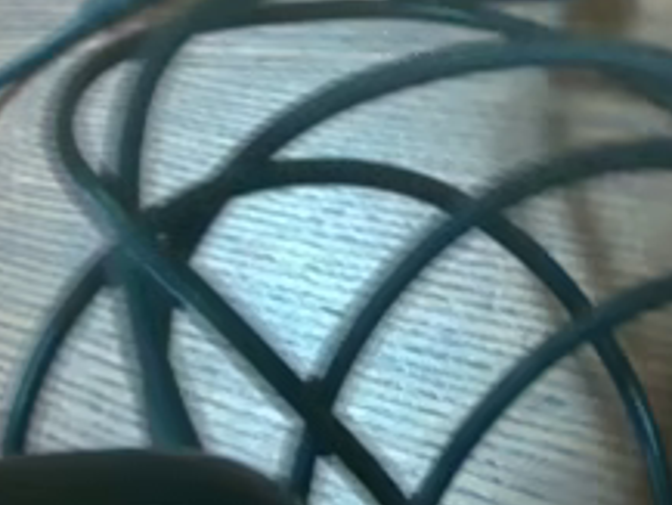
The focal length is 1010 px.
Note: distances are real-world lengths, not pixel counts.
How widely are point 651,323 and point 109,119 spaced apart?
127 mm

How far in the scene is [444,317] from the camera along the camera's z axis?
0.542ft

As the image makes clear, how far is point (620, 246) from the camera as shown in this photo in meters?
0.15

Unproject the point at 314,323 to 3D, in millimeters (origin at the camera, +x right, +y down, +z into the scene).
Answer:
(-3, 12, 178)

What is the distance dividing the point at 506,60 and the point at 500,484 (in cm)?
7.0

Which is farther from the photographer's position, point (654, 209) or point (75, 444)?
point (75, 444)

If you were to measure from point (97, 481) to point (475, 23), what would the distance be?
12.6 cm

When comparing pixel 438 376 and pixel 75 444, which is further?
pixel 75 444

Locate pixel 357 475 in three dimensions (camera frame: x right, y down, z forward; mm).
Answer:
(4, 34, 155)

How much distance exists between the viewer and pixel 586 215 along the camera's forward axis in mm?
158

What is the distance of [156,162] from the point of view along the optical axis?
21.1cm

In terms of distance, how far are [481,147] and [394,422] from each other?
0.05 meters

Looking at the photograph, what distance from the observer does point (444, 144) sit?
0.18m

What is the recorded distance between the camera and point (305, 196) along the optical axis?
7.42 inches

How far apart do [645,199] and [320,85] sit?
7.0 cm

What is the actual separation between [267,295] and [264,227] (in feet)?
0.04

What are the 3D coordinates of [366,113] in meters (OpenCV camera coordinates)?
(0.006, -0.026, 0.188)

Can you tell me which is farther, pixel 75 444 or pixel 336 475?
pixel 75 444

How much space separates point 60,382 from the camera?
0.667ft

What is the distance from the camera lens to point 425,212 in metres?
0.17

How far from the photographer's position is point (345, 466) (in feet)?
0.52
